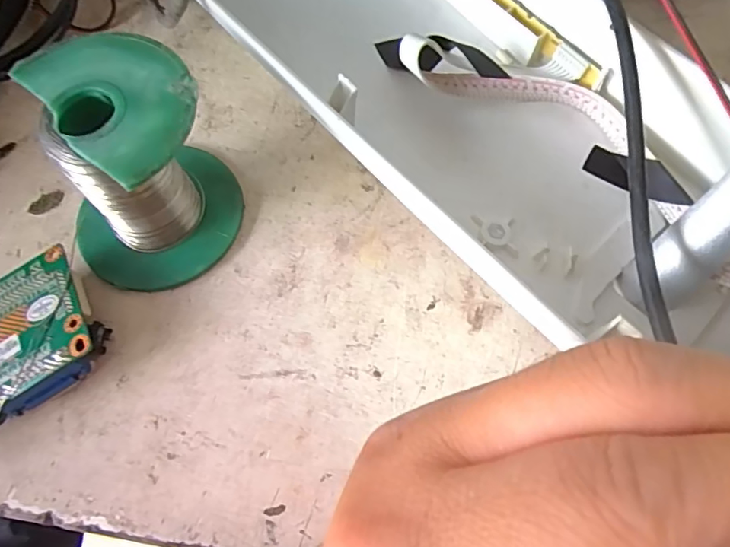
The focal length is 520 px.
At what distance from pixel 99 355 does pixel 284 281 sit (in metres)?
0.074

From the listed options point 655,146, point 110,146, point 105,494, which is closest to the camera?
point 110,146

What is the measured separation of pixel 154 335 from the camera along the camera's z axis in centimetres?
20.2

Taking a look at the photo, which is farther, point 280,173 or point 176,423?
point 280,173

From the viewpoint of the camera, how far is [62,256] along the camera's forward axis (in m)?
0.200

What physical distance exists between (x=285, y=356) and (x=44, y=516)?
0.315 feet

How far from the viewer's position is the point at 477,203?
0.190 m

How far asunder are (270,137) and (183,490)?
0.152m

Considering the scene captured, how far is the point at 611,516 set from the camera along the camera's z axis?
0.228ft

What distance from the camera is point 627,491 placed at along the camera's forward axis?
0.232ft

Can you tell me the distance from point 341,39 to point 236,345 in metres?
0.127

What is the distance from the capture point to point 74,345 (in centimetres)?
17.9

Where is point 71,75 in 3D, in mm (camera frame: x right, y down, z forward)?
(-98, -66, 171)

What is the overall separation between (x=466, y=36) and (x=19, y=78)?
170 millimetres

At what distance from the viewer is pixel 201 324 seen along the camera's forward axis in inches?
8.00

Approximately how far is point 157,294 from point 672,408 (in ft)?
0.606

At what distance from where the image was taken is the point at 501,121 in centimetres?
21.1

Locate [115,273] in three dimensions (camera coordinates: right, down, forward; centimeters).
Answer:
(-10.0, 0.0, 20.8)

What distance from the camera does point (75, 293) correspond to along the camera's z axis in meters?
0.192

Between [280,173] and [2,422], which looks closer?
[2,422]

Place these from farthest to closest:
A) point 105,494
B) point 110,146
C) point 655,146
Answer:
point 655,146
point 105,494
point 110,146

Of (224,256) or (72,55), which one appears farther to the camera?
(224,256)

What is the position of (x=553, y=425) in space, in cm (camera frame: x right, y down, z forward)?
(3.1, 2.5, 8.4)
